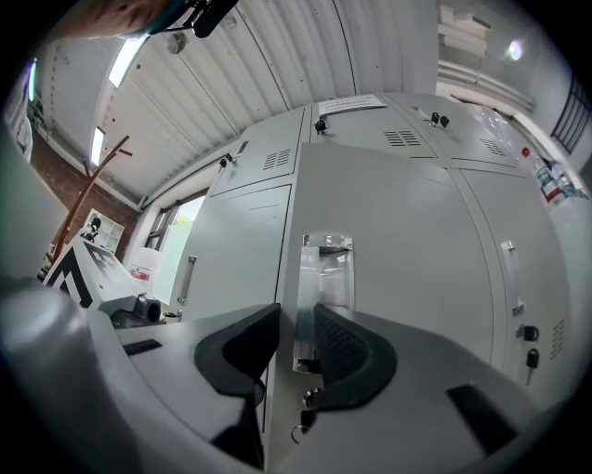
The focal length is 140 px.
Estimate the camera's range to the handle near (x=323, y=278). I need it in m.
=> Maybe 0.113m.
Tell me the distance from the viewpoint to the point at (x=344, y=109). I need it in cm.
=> The depth is 32.7cm.
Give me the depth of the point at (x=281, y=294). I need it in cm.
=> Approximately 17.7cm.
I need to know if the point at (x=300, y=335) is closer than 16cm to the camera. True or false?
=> True.
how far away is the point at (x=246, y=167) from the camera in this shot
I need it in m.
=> Depth: 0.352m.
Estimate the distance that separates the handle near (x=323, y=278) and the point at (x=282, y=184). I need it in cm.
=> Roughly 21.3cm.
